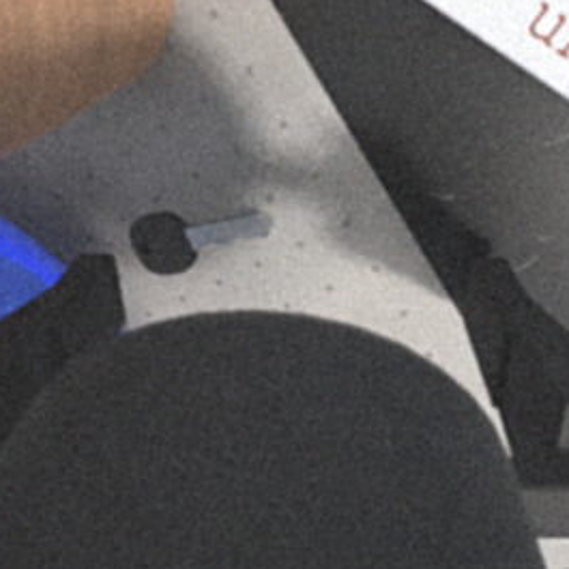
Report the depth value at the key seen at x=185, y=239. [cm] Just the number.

16

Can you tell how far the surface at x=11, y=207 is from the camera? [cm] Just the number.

18

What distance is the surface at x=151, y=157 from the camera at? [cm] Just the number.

15

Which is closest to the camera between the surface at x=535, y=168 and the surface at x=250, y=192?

surface at x=535, y=168

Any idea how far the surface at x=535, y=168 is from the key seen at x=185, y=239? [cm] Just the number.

10

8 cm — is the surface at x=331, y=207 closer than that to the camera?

no

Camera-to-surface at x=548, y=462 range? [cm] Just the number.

9

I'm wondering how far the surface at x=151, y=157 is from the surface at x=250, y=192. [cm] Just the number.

3

